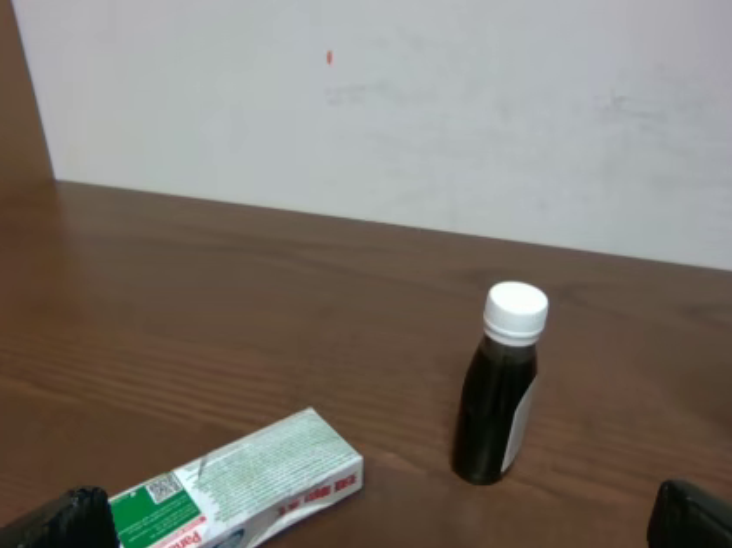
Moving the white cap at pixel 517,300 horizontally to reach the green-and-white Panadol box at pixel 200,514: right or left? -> left
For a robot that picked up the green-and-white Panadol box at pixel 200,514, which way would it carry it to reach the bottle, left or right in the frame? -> right
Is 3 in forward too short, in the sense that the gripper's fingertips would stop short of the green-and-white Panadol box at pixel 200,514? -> yes
